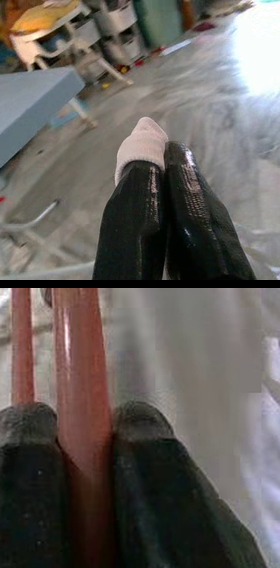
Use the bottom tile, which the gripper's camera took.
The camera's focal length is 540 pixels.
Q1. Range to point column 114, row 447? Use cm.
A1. Maybe 7.9 cm.

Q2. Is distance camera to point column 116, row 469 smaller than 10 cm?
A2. yes

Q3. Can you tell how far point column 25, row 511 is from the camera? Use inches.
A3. 2.4 in or so.

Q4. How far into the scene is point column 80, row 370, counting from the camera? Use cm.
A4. The camera is 8.4 cm from point column 80, row 370.

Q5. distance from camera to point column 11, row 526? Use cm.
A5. The camera is 6.0 cm from point column 11, row 526.

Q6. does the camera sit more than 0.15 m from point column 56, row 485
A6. no

